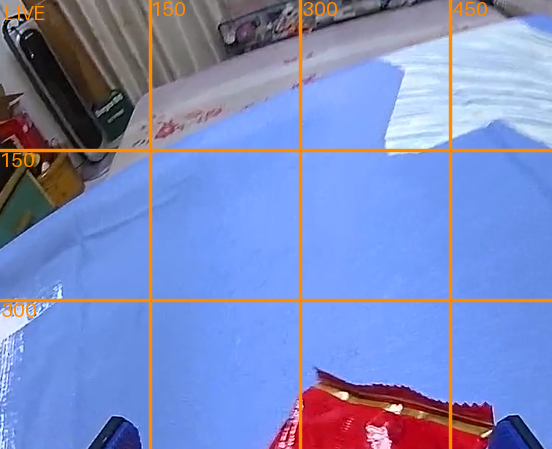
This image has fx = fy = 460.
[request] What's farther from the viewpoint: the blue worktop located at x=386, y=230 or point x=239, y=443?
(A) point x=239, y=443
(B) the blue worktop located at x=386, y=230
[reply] B
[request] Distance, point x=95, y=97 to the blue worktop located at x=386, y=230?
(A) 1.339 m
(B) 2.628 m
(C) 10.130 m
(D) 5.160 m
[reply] B
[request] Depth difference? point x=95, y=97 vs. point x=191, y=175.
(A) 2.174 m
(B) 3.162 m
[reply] A
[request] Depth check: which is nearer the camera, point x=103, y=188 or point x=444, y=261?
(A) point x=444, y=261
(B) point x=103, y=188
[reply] A
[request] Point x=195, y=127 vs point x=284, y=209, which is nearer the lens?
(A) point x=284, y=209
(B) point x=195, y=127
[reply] A
